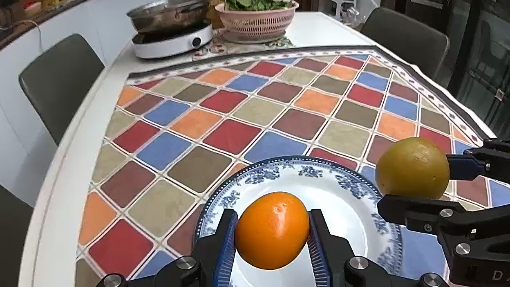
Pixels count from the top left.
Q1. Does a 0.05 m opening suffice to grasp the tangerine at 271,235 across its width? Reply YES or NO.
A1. YES

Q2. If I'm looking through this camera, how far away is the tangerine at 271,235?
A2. 0.097 m

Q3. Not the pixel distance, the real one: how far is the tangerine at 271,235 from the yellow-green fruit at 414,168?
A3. 0.088 m

